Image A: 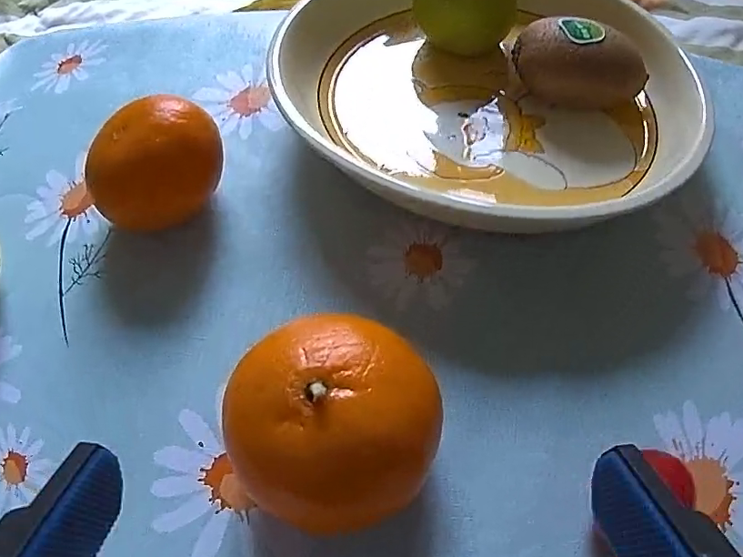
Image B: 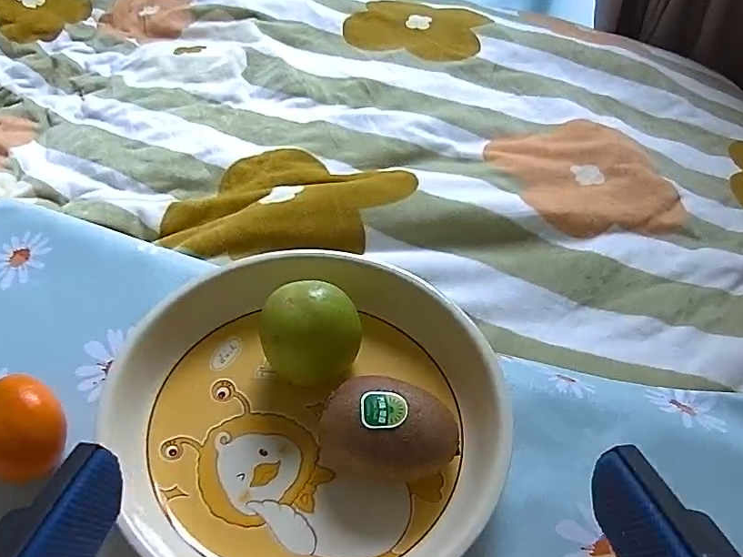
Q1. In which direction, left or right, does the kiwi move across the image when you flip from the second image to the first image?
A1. Right.

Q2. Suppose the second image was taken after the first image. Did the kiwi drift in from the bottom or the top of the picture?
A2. The top.

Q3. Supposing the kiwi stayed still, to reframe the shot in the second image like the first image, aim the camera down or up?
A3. Down.

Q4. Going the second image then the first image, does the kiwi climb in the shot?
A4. Yes.

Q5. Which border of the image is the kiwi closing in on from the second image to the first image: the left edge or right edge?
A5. Right edge.

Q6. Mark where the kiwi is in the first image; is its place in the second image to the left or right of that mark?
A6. Left.

